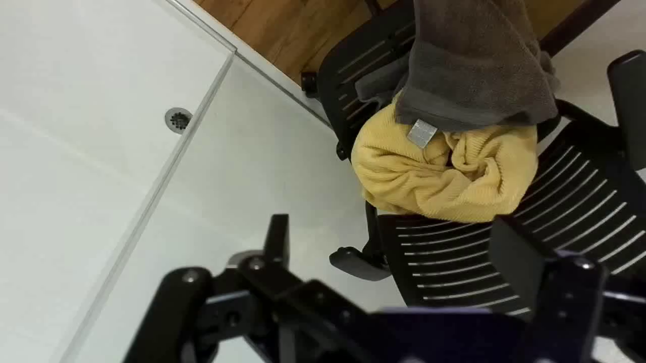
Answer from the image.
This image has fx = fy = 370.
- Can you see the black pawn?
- no
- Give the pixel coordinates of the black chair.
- (444, 267)
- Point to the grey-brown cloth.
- (469, 75)
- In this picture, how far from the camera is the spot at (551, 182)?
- 0.793 m
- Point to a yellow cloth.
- (434, 187)
